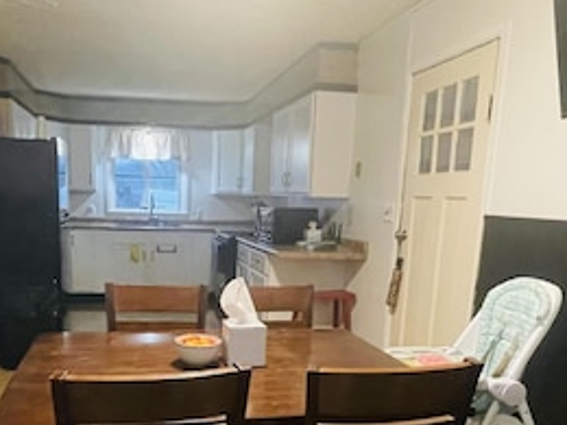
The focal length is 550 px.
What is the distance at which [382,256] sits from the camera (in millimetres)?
3697

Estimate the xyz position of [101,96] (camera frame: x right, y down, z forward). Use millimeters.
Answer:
(-2166, -1274, 6655)

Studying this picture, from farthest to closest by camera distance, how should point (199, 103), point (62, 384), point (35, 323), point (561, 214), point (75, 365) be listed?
point (199, 103) > point (35, 323) > point (561, 214) > point (75, 365) > point (62, 384)

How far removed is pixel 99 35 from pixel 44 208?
1.27m

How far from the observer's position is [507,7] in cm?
271

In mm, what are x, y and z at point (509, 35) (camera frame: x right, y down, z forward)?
(952, -715, 2668)

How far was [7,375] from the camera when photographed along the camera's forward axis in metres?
3.57

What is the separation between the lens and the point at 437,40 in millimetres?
3239

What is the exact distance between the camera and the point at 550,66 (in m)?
2.41

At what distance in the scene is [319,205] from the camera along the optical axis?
15.6 ft

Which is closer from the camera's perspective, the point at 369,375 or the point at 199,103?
the point at 369,375

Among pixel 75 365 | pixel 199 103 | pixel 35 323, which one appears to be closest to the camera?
pixel 75 365

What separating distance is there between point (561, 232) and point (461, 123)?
92 centimetres

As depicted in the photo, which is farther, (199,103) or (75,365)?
(199,103)

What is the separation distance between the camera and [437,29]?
3.25 metres

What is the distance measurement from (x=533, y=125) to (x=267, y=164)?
3.22m

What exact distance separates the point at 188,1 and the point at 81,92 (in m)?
3.44

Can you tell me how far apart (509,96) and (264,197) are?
11.3ft

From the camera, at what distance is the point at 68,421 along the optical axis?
3.36 ft

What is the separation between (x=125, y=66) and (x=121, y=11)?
5.07 feet

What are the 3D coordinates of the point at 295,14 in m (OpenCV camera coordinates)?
(0.04, -1.14, 3.63)

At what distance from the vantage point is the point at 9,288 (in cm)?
376
